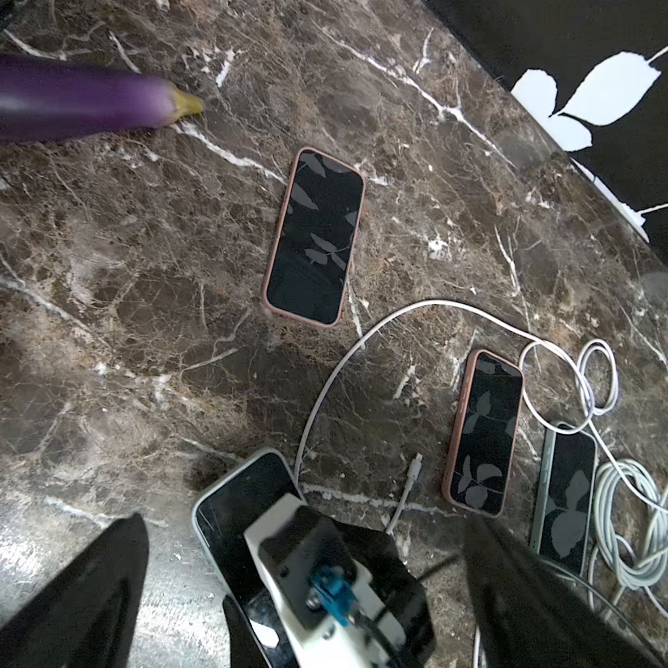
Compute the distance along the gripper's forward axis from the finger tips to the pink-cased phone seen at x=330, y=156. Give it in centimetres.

34.1 centimetres.

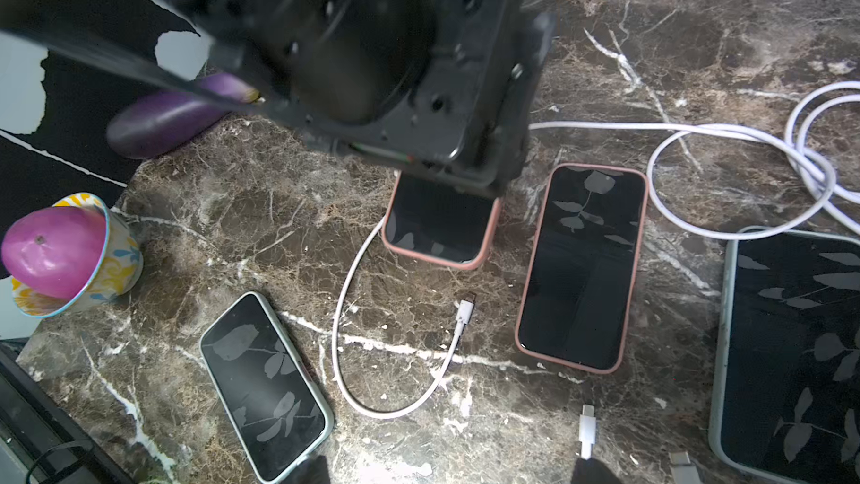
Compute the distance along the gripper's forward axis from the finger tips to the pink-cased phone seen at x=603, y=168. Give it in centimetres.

20.7 centimetres.

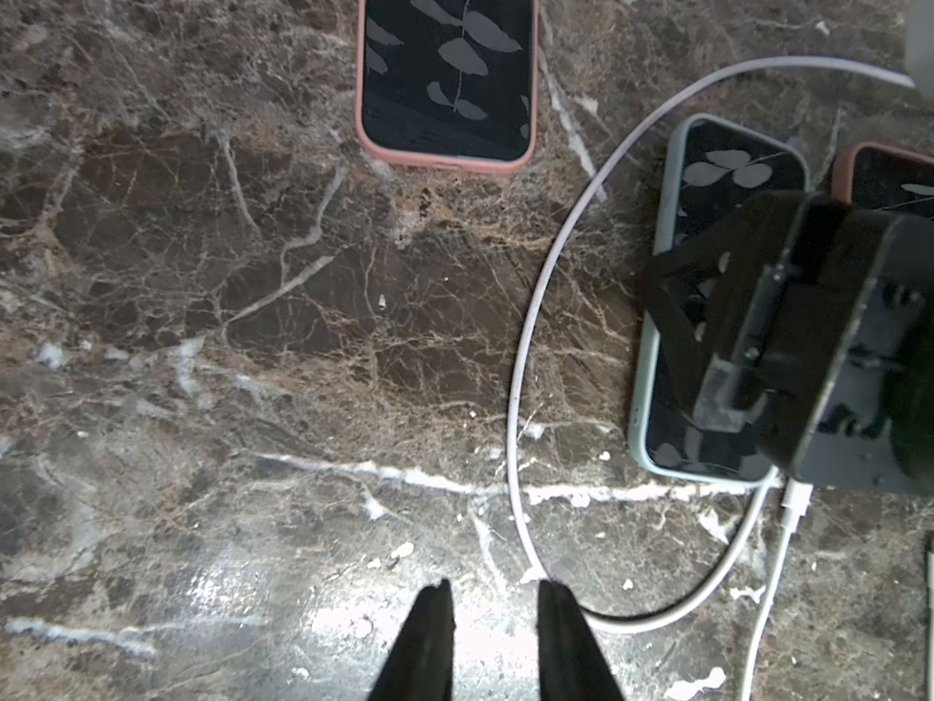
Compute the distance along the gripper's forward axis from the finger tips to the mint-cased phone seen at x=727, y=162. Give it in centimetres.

15.9 centimetres.

